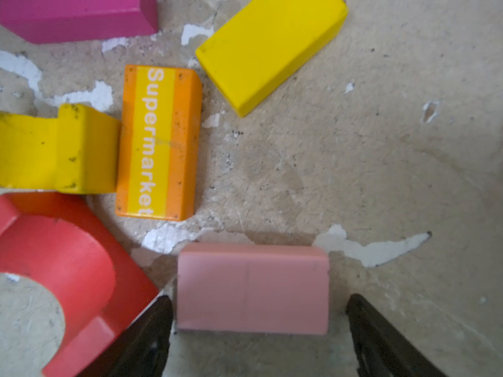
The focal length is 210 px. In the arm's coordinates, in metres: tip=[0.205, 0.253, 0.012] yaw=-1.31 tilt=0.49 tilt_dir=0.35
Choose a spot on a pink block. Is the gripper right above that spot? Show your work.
Pink block: pixel (250, 288)
Going straight down, the gripper lands at: (256, 308)
Gap right in the picture: about -0.002 m
Gap up in the picture: about 0.013 m
Picture right, in the arm's axes = (cos(yaw), sin(yaw)) = (cos(-1.31), sin(-1.31)) = (0.258, -0.966)
Picture up, in the arm's axes = (-sin(yaw), cos(yaw)) = (0.966, 0.258)
Move = gap right * picture right + gap up * picture up = -0.002 * (0.258, -0.966) + 0.013 * (0.966, 0.258) = (0.012, 0.005) m
New position = tip + move = (0.205, 0.253) + (0.012, 0.005) = (0.217, 0.258) m
Length of the move = sqrt(0.012^2 + 0.005^2) = 0.013 m
Lined up (within 0.02 m)? 0.013 < 0.02, so yes
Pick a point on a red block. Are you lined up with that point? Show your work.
Red block: pixel (38, 236)
Going straight down, the gripper lands at: (256, 308)
Gap right in the picture: about -0.080 m
Gap up in the picture: about 0.034 m
Picture right, in the arm's axes = (cos(yaw), sin(yaw)) = (cos(-1.31), sin(-1.31)) = (0.258, -0.966)
Picture up, in the arm's axes = (-sin(yaw), cos(yaw)) = (0.966, 0.258)
Move = gap right * picture right + gap up * picture up = -0.080 * (0.258, -0.966) + 0.034 * (0.966, 0.258) = (0.012, 0.086) m
New position = tip + move = (0.205, 0.253) + (0.012, 0.086) = (0.217, 0.339) m
Length of the move = sqrt(0.012^2 + 0.086^2) = 0.087 m
Lined up (within 0.02 m)? 0.087 >= 0.02, so no
